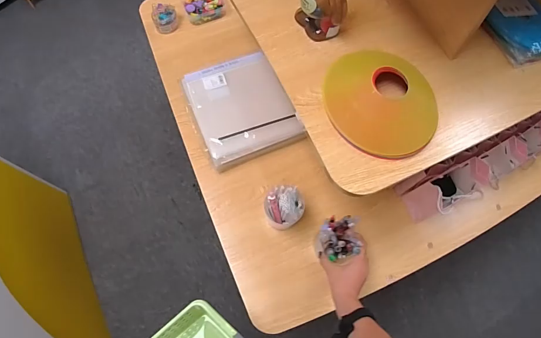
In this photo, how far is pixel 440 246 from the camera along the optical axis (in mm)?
761

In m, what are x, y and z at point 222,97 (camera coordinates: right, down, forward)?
(-0.106, -0.163, 0.802)

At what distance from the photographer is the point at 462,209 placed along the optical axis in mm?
795

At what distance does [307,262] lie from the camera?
74.3 cm

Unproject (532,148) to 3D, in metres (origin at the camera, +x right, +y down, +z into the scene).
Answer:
(0.637, -0.064, 0.706)

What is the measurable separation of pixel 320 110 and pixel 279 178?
11.88 inches

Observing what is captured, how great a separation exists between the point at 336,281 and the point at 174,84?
0.614 m

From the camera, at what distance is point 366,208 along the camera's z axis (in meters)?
0.779

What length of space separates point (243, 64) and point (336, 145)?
410mm

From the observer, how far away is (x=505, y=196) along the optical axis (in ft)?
2.658

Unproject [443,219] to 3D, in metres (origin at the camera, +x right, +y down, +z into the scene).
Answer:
(0.414, 0.113, 0.783)

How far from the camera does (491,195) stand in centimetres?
81.4

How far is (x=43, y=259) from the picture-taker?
37.43 inches

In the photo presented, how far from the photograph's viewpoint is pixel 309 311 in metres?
0.710

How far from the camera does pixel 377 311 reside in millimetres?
1269

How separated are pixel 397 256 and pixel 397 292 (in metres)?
0.654
